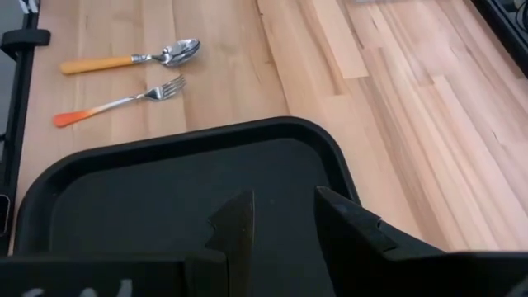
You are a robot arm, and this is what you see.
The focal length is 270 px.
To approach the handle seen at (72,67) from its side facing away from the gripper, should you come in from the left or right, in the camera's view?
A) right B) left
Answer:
B
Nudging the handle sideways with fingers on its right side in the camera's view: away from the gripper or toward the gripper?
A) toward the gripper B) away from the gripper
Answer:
B
